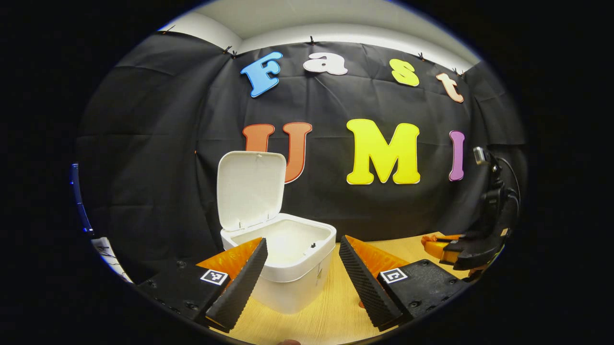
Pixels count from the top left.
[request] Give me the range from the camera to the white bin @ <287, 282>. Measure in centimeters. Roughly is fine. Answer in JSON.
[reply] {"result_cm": 18}
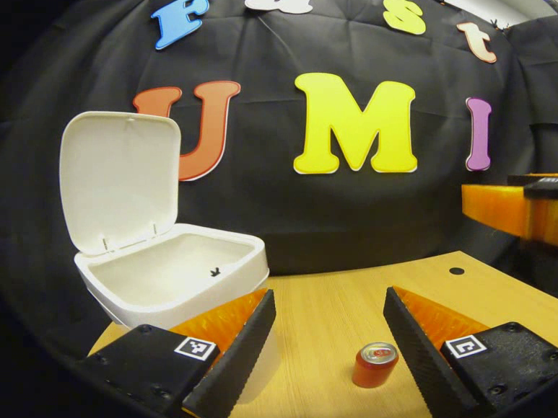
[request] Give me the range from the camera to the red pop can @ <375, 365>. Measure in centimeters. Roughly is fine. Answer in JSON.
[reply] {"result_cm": 23}
